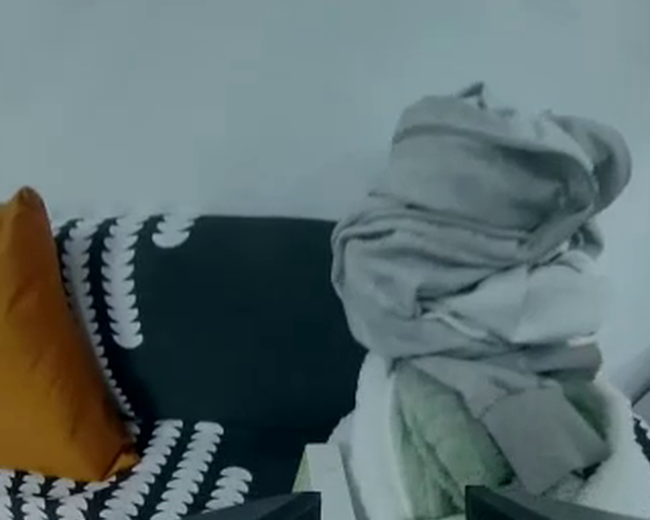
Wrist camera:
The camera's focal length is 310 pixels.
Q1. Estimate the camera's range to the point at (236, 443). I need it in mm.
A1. approx. 396 millimetres

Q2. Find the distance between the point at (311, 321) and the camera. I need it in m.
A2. approx. 0.37 metres

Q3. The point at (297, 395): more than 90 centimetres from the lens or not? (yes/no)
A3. no

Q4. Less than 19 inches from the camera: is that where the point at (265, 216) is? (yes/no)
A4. yes

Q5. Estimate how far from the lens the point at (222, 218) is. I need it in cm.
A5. approx. 36 centimetres

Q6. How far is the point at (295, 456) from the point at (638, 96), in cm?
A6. approx. 68 centimetres

